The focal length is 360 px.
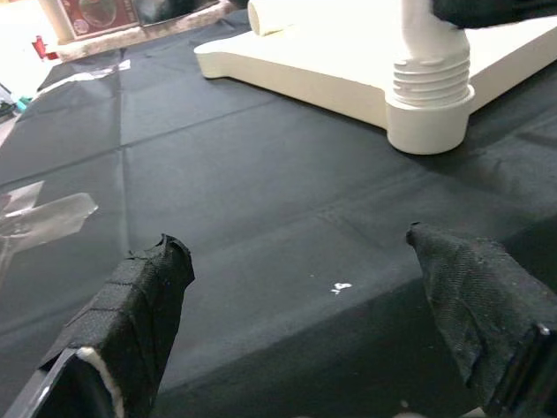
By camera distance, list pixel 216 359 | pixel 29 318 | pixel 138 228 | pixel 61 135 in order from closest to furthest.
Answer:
pixel 216 359 → pixel 29 318 → pixel 138 228 → pixel 61 135

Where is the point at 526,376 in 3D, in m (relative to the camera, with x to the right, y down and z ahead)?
(0.043, 0.029, 0.063)

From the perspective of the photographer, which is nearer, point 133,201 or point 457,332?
point 457,332

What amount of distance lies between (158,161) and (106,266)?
0.123 meters

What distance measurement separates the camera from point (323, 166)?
0.828 ft

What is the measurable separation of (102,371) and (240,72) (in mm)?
432

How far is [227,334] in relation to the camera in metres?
0.159

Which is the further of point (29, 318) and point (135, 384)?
point (29, 318)

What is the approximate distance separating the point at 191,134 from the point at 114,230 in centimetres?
13.4

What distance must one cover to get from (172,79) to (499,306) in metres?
0.519

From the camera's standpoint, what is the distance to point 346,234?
7.58 inches

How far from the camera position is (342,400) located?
0.149 metres

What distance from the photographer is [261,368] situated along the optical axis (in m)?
0.149

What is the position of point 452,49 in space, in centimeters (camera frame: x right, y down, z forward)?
(10.2, -9.3, 21.0)

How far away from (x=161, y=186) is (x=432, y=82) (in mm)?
199

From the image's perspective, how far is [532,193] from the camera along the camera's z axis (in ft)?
0.617

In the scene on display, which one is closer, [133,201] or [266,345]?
[266,345]

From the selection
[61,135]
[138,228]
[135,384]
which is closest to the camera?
[135,384]

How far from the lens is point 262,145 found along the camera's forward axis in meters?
0.298

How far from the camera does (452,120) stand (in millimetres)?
224

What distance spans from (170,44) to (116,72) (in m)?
0.146

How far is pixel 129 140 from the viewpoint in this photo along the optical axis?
0.355 metres

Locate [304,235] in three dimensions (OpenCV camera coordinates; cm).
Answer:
(1.4, 1.5, 20.0)
